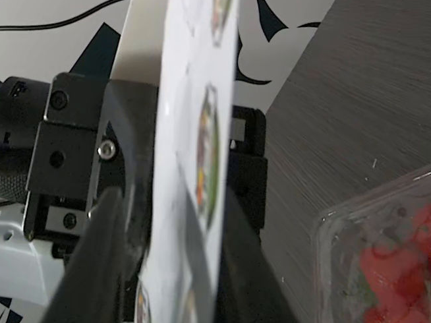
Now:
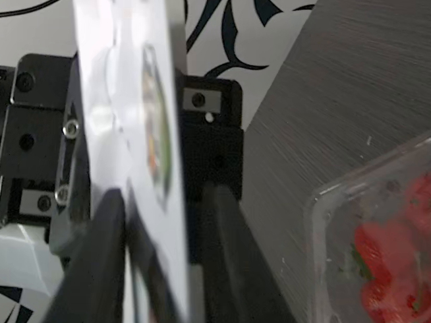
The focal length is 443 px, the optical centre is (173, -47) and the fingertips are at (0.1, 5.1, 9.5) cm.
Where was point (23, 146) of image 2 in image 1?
[53, 163]
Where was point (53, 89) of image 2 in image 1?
[86, 109]
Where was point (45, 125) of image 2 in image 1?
[76, 144]
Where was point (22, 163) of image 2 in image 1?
[50, 180]
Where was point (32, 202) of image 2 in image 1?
[58, 219]
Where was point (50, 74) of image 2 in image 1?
[84, 93]
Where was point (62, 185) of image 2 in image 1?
[95, 205]
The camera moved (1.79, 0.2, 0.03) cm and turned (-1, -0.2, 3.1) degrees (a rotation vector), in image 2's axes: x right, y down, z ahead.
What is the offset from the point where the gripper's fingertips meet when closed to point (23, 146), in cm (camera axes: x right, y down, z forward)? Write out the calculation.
Match in image 1: (53, 163)
Lens distortion: small
With the camera's turn undone = (53, 163) rotated by (1, 0.2, -3.1) degrees = (67, 159)
Shift in x = 67 - 23 = 44 px
Pixels from centre = 67 - 173 = -106 px
Depth = (focal length * move right - pixels from centre * move ahead) / shift = (443 * 1.79 - (-106) * 0.03) / 44 = (792.97 - (-3.18)) / 44 = 796.15 / 44 = 18.1 cm
Right of the camera ≈ -6.1 cm
Down from the camera ≈ 7.4 cm
Offset = (right, down, depth) - fingertips = (-6.1, 7.4, 18.1) - (0.1, 5.1, 9.5) = (-6.2, 2.3, 8.6) cm
Between the fingers? no
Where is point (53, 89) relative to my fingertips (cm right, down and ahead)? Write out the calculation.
Match in image 1: (86, 109)
Lens distortion: small
With the camera's turn undone = (86, 109) rotated by (1, 0.2, -3.1) degrees = (96, 105)
Shift in x = 96 - 53 = 43 px
Pixels from centre = 96 - 173 = -77 px
Depth = (focal length * move right - pixels from centre * move ahead) / shift = (443 * 1.79 - (-77) * 0.03) / 43 = (792.97 - (-2.31)) / 43 = 795.28 / 43 = 18.5 cm
Right of the camera ≈ -5.0 cm
Down from the camera ≈ 5.3 cm
Offset = (right, down, depth) - fingertips = (-5.0, 5.3, 18.5) - (0.1, 5.1, 9.5) = (-5.1, 0.2, 9.0) cm
Between the fingers? no
